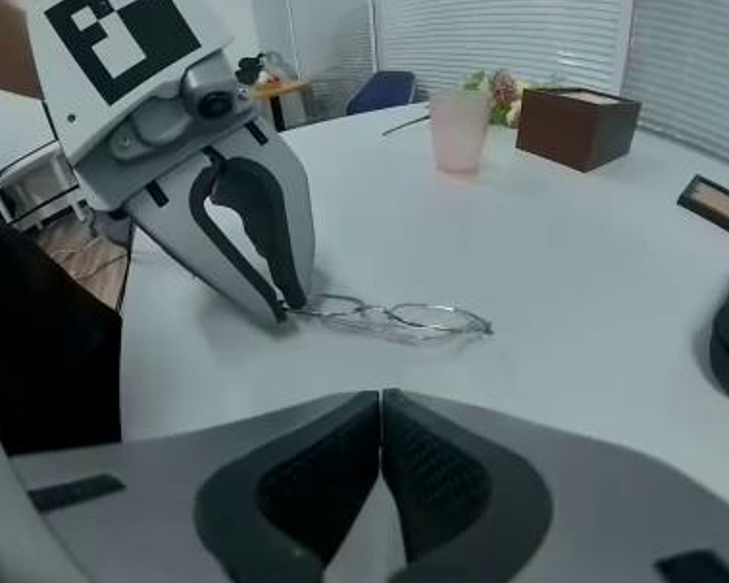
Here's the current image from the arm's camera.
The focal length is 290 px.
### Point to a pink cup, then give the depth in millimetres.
(460, 129), 299 mm

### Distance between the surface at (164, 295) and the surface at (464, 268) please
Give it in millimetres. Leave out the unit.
255

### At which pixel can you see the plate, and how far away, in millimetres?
No plate in this image

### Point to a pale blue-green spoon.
Not in frame

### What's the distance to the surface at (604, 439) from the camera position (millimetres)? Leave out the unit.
115

